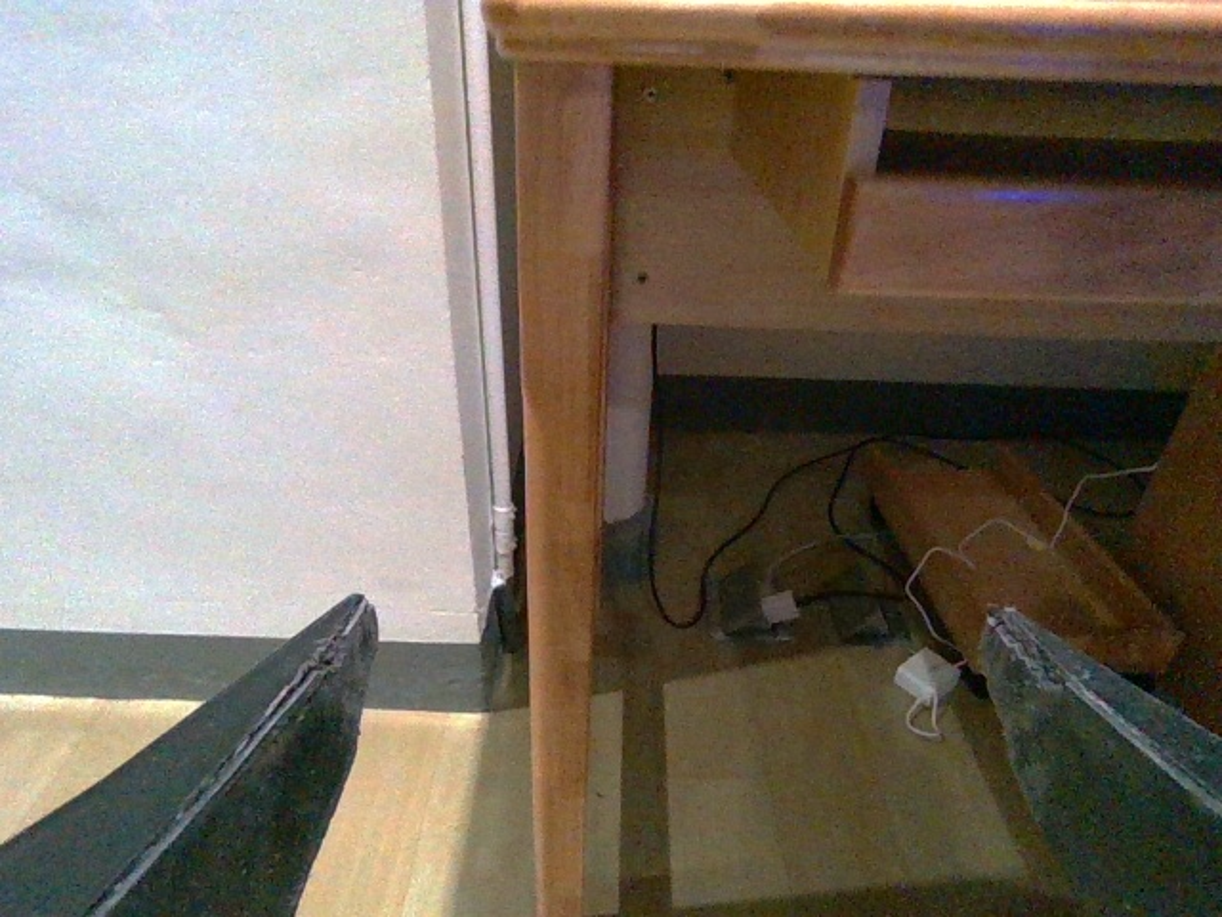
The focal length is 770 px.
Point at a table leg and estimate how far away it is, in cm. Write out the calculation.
Position in the image: (568, 480)
Edges: (525, 490), (602, 489)
Apparent size = sqrt((602 - 525)**2 + (490 - 489)**2) = 77 px
Real size ~ 4.0 cm
Depth = focal length * real size / apparent size = 770 * 4.0 / 77 = 40.0 cm
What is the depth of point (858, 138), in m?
0.265
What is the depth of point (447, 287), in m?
0.651
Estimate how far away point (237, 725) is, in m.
0.074
